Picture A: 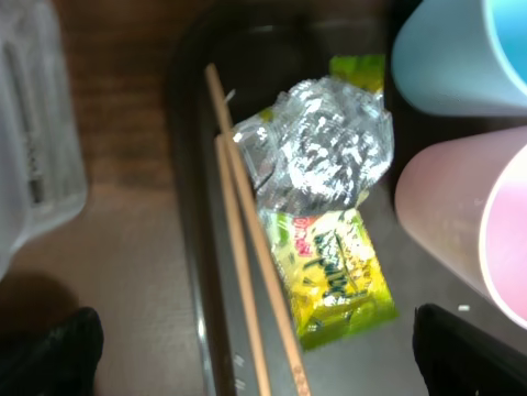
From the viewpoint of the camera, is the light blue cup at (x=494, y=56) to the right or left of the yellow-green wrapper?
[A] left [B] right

B

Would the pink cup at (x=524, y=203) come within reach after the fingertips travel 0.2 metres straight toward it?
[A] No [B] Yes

B

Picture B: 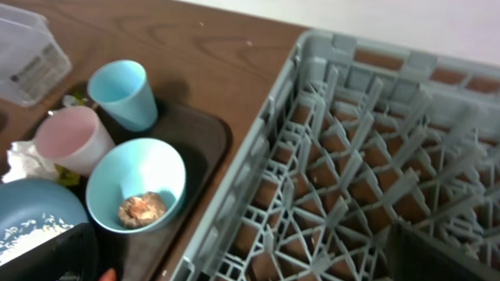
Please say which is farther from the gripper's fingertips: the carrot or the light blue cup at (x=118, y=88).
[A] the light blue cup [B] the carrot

A

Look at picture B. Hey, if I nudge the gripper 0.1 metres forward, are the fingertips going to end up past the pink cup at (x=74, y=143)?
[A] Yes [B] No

B

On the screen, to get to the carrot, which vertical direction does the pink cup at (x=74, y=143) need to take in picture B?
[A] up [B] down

B

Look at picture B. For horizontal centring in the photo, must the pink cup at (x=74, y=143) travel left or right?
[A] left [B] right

B

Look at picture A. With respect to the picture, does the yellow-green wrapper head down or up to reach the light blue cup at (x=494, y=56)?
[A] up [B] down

A

